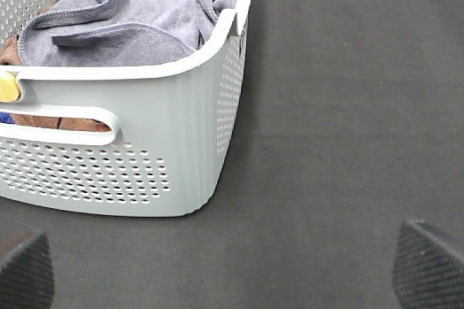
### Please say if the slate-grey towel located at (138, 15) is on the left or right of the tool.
Left.

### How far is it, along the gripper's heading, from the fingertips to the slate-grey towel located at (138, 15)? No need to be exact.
43 cm.

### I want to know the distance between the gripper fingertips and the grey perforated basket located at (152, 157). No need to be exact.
22 cm.

